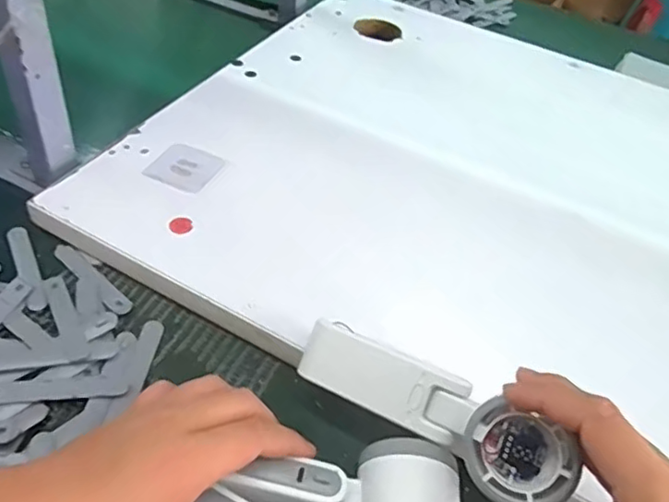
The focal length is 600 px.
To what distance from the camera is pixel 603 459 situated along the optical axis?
0.909 ft

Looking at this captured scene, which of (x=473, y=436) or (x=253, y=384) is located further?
(x=253, y=384)

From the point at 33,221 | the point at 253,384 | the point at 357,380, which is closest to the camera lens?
the point at 357,380

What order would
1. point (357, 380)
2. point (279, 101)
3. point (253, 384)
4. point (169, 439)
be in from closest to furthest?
point (169, 439) → point (357, 380) → point (253, 384) → point (279, 101)

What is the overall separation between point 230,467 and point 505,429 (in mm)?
147

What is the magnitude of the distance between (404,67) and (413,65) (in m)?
0.014

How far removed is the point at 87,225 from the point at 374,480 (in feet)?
0.983

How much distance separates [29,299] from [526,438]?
35.7 cm

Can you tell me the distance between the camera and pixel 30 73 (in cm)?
45.1

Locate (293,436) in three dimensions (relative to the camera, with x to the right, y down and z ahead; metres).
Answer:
(-0.024, 0.107, 0.353)

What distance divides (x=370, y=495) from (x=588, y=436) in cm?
12.5

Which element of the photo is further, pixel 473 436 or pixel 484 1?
pixel 484 1

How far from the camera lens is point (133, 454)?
30.1 cm

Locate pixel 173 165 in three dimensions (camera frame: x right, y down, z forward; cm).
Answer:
(-14.7, -7.8, 53.4)

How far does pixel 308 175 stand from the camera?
1.883 feet

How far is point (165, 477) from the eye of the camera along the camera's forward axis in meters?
0.301

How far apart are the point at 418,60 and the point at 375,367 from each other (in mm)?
488

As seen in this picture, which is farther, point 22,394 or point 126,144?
point 126,144

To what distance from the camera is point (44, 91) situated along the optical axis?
47.1 centimetres

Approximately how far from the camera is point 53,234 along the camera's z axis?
49.8 cm

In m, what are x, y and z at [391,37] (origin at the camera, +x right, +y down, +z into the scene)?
(0.074, -0.278, 0.766)

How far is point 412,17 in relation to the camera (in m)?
0.816

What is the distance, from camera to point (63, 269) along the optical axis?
47.2cm
